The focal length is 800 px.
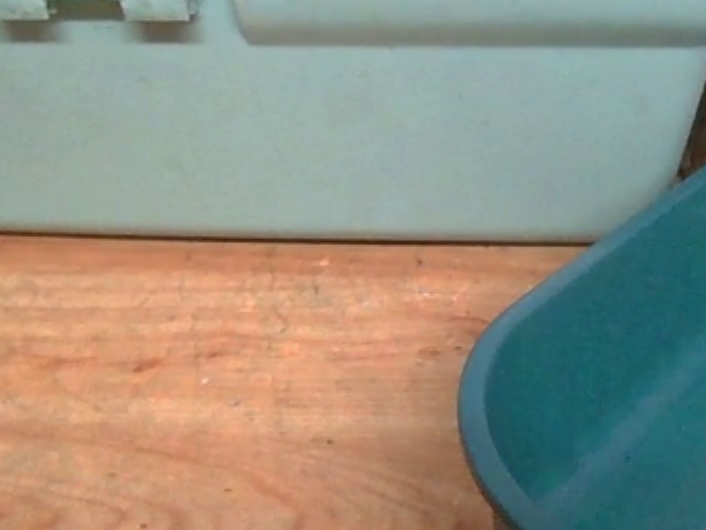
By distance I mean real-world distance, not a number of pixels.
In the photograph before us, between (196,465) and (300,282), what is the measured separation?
0.094m

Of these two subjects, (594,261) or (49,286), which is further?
(49,286)

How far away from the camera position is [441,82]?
10.81 inches

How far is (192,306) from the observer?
30.8 centimetres

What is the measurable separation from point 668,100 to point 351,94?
11.0 cm

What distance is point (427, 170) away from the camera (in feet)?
0.981

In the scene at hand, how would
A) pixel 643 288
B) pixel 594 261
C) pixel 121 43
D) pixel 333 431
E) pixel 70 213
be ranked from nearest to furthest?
pixel 594 261 → pixel 643 288 → pixel 333 431 → pixel 121 43 → pixel 70 213

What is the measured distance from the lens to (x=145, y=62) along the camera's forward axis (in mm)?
286

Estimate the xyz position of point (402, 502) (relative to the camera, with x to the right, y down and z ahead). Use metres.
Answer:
(0.014, 0.067, 0.222)

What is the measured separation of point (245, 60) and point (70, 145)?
82 mm

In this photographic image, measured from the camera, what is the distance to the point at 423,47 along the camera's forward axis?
0.267 metres

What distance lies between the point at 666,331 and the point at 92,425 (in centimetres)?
18.3

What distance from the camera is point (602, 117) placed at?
274 millimetres

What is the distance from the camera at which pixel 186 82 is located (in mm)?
289

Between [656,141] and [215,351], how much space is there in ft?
0.571

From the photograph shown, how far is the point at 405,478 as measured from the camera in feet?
0.751

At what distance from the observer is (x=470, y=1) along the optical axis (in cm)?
25.1

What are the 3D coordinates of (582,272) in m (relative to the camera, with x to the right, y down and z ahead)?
(0.057, 0.002, 0.194)

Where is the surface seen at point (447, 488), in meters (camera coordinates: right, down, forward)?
(0.027, 0.064, 0.224)

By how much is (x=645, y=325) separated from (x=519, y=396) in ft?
0.215

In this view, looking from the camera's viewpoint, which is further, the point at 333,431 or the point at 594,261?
the point at 333,431

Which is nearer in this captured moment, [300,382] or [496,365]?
[496,365]

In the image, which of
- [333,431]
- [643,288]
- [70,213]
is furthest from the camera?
[70,213]
